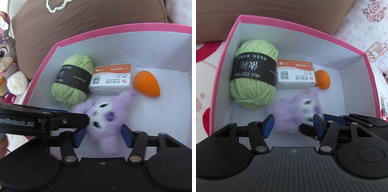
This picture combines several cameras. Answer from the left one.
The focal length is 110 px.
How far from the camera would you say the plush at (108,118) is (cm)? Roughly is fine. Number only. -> 14
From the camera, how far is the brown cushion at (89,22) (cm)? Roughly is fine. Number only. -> 20
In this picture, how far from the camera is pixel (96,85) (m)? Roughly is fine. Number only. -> 0.21
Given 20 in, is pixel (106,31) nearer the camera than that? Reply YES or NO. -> YES.
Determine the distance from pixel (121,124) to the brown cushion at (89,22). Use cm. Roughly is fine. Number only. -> 21
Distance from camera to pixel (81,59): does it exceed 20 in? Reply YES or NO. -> NO.
